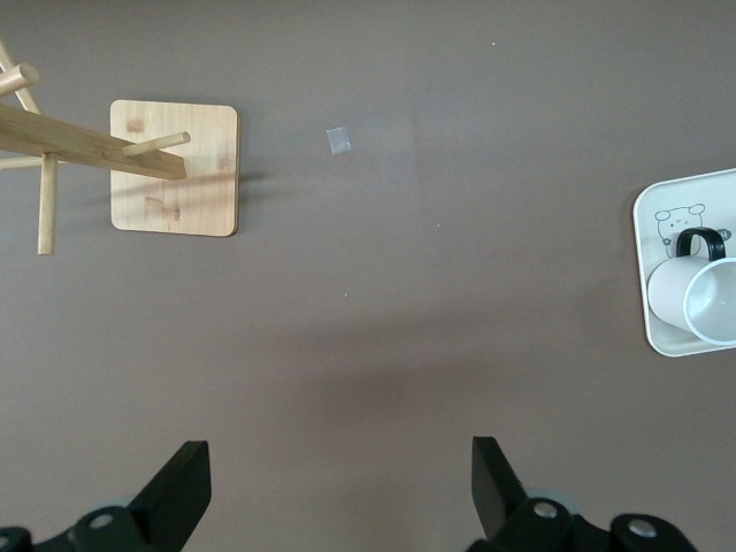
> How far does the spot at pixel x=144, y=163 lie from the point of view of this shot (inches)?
The depth is 18.5 in.
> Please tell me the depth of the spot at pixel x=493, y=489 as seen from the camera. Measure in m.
I'd say 0.120 m.
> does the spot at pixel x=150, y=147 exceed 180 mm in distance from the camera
yes
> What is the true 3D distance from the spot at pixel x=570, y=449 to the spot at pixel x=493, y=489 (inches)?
About 21.4 in apart.
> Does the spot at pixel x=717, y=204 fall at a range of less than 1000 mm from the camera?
yes
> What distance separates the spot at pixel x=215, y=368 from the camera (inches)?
Maybe 23.4 in.
